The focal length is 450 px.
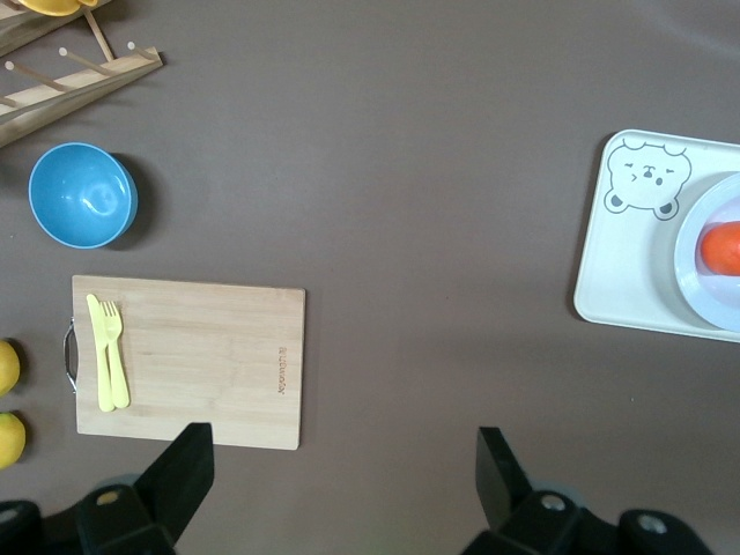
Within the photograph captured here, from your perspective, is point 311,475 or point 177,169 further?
point 311,475

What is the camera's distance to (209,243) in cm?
63.0

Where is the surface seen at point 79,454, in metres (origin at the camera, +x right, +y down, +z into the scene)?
(-0.447, 0.261, 0.674)

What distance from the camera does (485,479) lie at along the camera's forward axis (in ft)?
0.460

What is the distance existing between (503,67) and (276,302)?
44.2 centimetres

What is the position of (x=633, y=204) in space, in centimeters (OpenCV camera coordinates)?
(35.6, -10.8, 61.0)

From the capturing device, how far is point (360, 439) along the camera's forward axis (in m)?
0.662

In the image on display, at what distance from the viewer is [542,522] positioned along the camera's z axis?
0.321ft

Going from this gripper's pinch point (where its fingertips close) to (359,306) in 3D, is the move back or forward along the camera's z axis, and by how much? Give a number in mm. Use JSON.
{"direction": "forward", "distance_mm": 474}

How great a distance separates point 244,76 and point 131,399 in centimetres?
48.5

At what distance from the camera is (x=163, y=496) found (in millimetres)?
116

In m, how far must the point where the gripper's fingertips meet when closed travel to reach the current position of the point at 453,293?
0.487

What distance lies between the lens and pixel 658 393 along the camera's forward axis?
644 mm

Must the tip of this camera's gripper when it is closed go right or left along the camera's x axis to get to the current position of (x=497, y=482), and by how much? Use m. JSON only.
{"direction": "right", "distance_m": 0.045}

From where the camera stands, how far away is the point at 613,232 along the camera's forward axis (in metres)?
0.615

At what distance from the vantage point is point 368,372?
64.9cm

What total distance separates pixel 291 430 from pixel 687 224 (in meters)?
0.624

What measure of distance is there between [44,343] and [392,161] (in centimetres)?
57.2

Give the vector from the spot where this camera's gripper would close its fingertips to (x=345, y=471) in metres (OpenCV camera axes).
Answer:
(-0.032, 0.219, 0.504)

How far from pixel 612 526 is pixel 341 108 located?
0.588m

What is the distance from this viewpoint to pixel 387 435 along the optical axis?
660mm

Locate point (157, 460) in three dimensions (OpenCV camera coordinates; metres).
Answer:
(-0.059, 0.049, 0.123)

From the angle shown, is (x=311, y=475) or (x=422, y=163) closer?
(x=422, y=163)

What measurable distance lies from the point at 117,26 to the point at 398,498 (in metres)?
0.776
